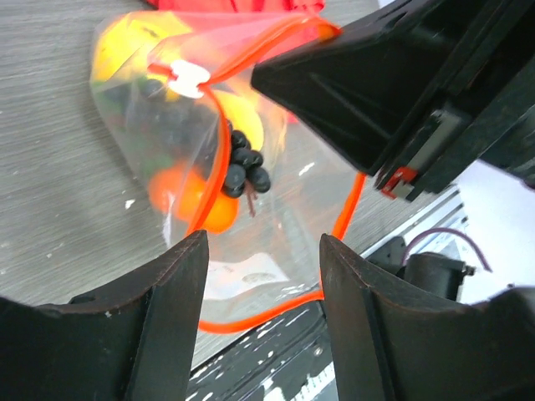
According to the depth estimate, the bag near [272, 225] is 0.415 m from the camera.
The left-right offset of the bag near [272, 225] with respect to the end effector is 0.007 m to the right.
